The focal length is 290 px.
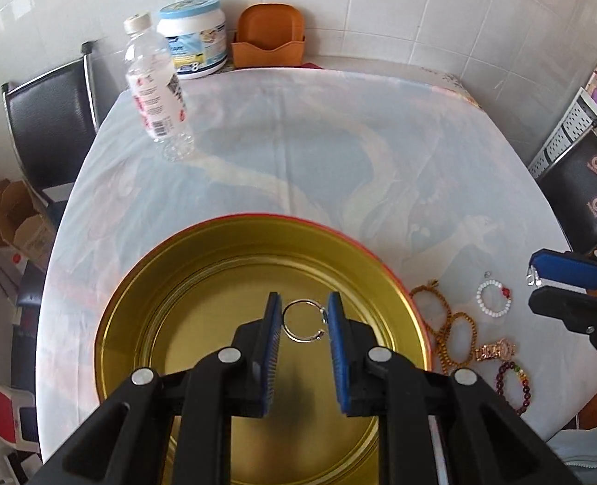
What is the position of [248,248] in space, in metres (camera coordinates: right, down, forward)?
(-0.053, 0.006, 0.297)

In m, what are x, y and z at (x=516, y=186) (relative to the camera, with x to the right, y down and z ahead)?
(0.419, -0.104, 0.420)

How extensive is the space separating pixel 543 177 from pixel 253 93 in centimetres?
104.4

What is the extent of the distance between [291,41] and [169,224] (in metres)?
0.455

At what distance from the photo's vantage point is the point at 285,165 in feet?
1.281

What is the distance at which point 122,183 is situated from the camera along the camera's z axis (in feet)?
1.170

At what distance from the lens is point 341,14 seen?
19.61 inches

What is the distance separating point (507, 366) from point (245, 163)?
1.474 ft

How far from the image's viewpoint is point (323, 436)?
22.5 cm

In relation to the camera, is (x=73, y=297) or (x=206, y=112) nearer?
(x=73, y=297)

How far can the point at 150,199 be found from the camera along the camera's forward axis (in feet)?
1.135

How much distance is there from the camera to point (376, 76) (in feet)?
1.769

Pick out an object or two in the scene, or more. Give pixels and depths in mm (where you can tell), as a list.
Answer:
- dark bead bracelet (514,384)
- plastic bottle (156,85): 264 mm
- white tub (193,37): 395 mm
- gold watch (494,350): 263 mm
- orange holder (270,37): 503 mm
- white bead bracelet (494,297)

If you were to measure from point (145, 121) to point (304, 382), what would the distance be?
0.363 metres

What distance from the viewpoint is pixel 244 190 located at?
1.190 feet

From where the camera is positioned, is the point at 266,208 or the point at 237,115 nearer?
the point at 266,208

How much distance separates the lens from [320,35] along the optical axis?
1.803 feet

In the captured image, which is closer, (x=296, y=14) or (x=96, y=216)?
(x=96, y=216)
